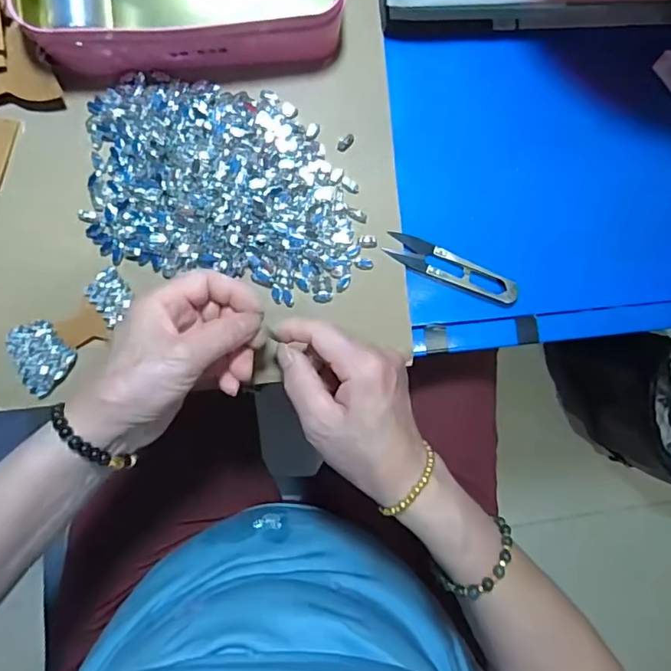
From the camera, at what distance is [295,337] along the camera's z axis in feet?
1.005

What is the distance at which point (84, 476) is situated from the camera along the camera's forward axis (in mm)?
280

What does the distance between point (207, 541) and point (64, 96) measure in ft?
1.125

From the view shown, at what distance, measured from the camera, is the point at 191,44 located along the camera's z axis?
317 mm

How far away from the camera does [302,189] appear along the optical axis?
0.346 metres

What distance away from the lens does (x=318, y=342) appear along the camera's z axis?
0.971 ft

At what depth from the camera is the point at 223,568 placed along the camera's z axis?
1.279 feet

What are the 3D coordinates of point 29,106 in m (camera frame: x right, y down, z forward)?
(-0.206, -0.156, 0.337)

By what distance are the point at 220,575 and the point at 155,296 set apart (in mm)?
213

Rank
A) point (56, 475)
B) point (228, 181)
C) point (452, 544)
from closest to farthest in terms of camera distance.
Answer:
point (56, 475), point (452, 544), point (228, 181)

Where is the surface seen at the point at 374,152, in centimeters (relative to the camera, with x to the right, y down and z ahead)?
(2.9, -13.5, 35.5)

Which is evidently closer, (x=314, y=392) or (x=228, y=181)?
(x=314, y=392)

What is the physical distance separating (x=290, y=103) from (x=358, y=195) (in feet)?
0.267

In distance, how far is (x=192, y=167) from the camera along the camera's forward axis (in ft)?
1.083

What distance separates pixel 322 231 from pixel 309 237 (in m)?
0.010

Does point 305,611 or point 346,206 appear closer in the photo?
point 305,611

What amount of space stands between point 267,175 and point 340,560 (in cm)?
28.9

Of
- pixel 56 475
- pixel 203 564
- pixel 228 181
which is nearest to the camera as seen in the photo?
pixel 56 475

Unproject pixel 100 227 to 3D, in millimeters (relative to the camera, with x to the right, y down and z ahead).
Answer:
(-159, -76, 346)

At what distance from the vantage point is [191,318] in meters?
0.309

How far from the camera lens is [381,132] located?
1.163 ft

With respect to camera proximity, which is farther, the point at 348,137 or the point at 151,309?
the point at 348,137

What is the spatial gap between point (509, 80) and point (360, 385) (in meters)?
0.320
